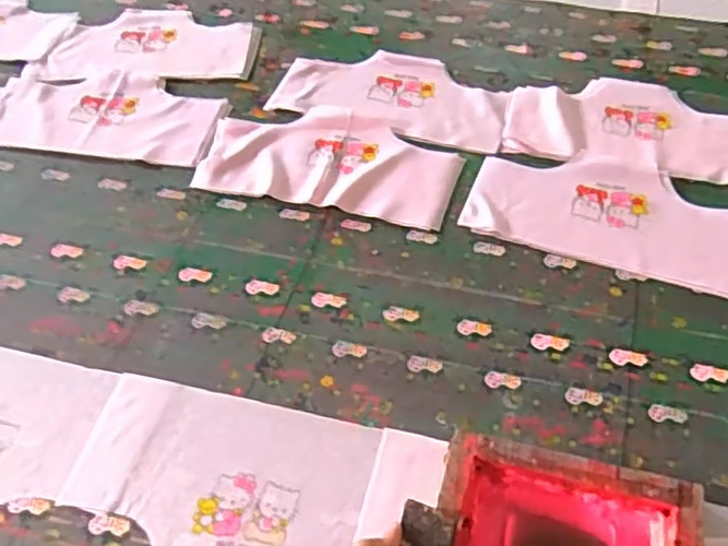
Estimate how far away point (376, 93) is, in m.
0.92
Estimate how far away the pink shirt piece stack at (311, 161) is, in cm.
83.8
